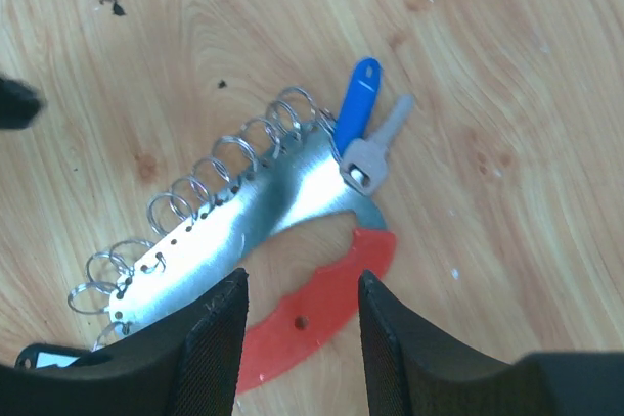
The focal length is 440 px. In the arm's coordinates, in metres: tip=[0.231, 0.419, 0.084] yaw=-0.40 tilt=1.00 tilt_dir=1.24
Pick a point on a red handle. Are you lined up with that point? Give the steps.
Red handle: at (312, 312)
Spot straight below the gripper: (319, 280)
Error right in the image ≈ -0.004 m
Error up in the image ≈ -0.015 m
Image right, in the arm's axes = (cos(yaw), sin(yaw)) = (cos(-0.40), sin(-0.40)) = (0.921, -0.389)
Image up, in the arm's axes = (-sin(yaw), cos(yaw)) = (0.389, 0.921)
Move = error right × image right + error up × image up = -0.004 × (0.921, -0.389) + (-0.015) × (0.389, 0.921) = (-0.010, -0.012) m
Target = tip + move = (0.231, 0.419) + (-0.010, -0.012) = (0.221, 0.407) m
Distance to move = √((-0.010)² + (-0.012)²) = 0.016 m
Lined up (within 0.02 m)? 0.016 < 0.02, so yes
